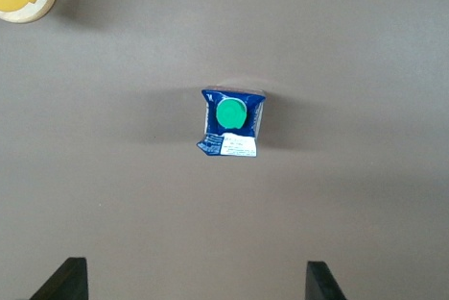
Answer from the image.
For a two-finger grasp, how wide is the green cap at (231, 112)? about 0.033 metres
